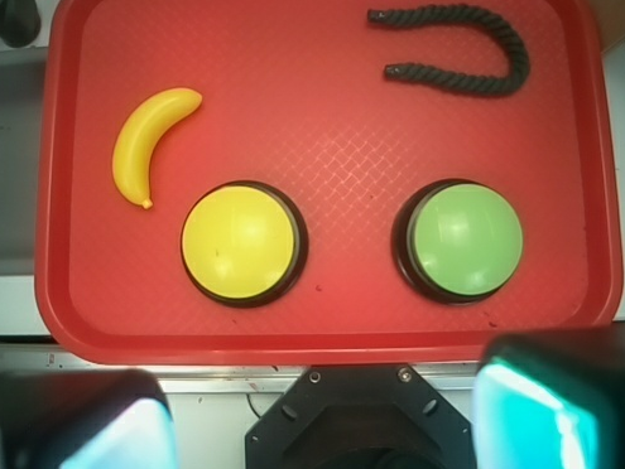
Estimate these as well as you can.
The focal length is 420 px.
In this image, the depth of the small yellow toy banana at (150, 141) is roughly 11.4 inches.
Along the camera's viewing axis, the pale green button at (464, 240) is 10.2 inches out.
The camera is separated from the yellow button at (243, 242) by 10.3 inches.
The camera is separated from the red tray at (322, 64) by 12.1 inches.
